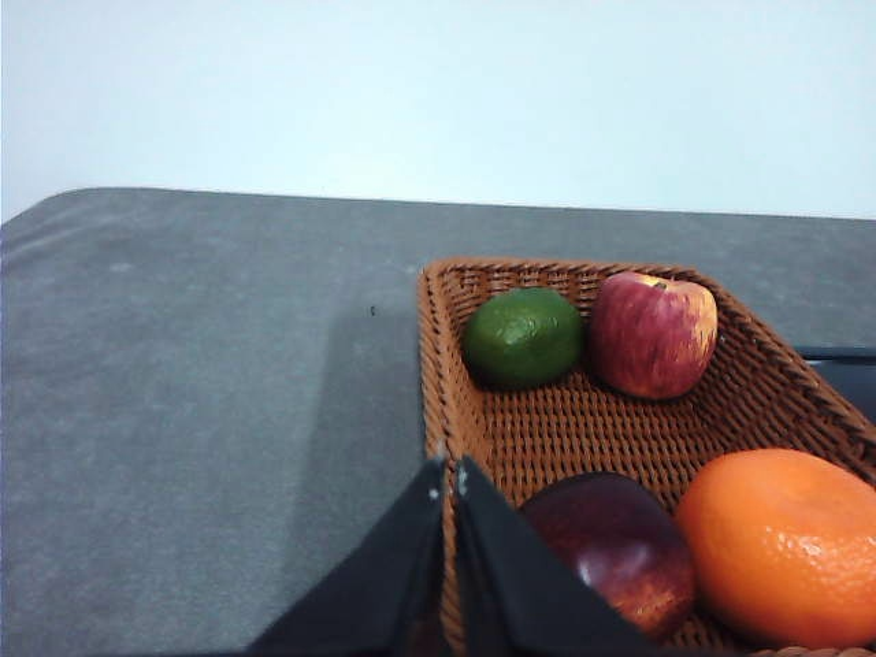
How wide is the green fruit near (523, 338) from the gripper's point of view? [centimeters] 7.1 centimeters
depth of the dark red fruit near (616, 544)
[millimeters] 199 millimeters
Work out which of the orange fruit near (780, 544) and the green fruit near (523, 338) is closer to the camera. the orange fruit
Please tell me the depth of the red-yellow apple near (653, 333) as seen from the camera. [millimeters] 336 millimeters
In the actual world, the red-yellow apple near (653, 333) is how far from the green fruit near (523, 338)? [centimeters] 7.0 centimeters
